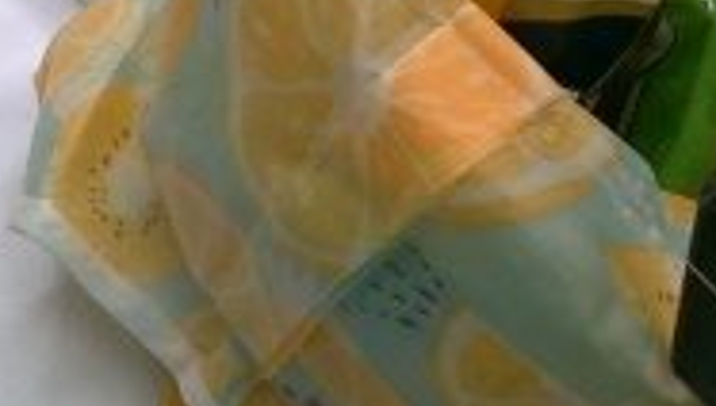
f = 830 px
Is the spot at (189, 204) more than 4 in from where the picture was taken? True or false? true
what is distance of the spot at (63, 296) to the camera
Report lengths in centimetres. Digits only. 20.7
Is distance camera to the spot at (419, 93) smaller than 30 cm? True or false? true
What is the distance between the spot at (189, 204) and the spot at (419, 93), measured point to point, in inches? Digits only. 2.0
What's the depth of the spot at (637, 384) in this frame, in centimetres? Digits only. 9.9
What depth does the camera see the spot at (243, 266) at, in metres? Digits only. 0.133
